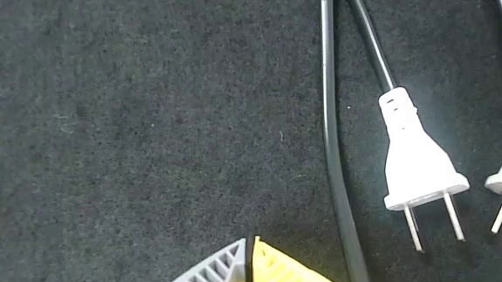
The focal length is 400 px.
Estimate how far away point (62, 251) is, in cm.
14.1
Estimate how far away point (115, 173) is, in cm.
14.2
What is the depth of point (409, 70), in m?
0.140
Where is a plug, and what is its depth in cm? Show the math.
Position in the image: (422, 175)
Edge pixels: (389, 191), (446, 152)
Span in the image = sqrt((446 - 389)^2 + (191 - 152)^2) = 69 px
Real span: about 2.1 cm
Distance = focal length * real span / span in the image = 400 * 2.1 / 69 = 12.2 cm
